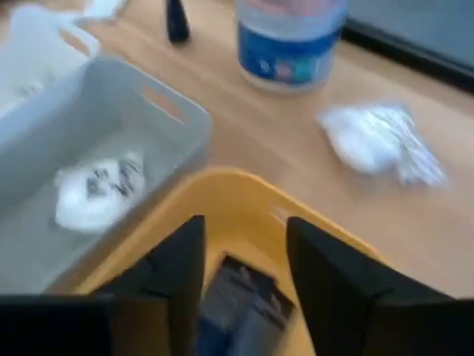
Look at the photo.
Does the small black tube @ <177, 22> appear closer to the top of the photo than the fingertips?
Yes.

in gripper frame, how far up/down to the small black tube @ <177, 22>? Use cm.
9.5 centimeters up.

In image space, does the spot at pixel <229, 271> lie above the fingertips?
No.

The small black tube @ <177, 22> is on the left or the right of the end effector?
Left.

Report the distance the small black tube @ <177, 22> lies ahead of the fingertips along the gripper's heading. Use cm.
Approximately 33.4 centimeters.

